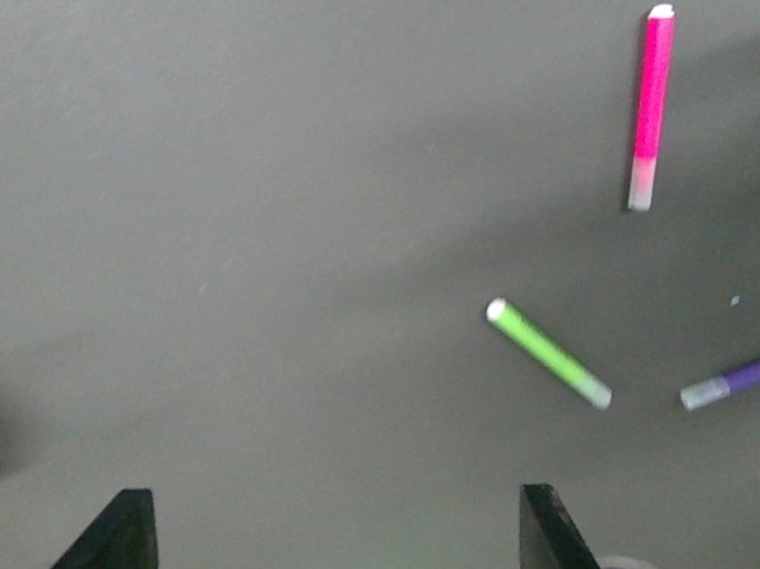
Question: I want to know the distance between the gripper fingertips and the pink marker at pixel (662, 17).
Answer: I'd put it at 38.6 cm.

